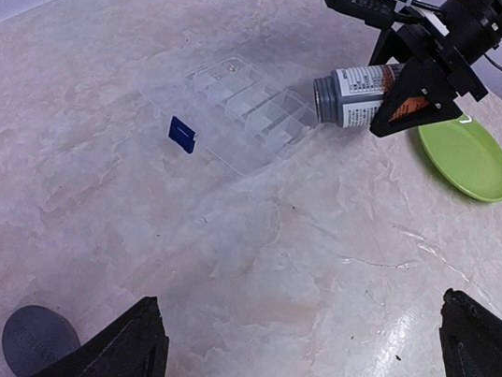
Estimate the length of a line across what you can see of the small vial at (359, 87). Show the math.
Physical size: about 5.1 cm
Edge pixels: (357, 67), (363, 126)
Apparent size = sqrt((363 - 357)^2 + (126 - 67)^2) = 59 px
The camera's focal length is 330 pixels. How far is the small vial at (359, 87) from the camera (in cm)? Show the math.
Distance from the camera = focal length * physical size / apparent size = 330 * 5.1 / 59 = 28.5 cm
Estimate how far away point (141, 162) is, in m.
0.247
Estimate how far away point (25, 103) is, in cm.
24.0
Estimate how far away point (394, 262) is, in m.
0.259
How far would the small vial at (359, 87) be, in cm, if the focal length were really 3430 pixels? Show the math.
Distance from the camera = focal length * physical size / apparent size = 3430 * 5.1 / 59 = 296.5 cm
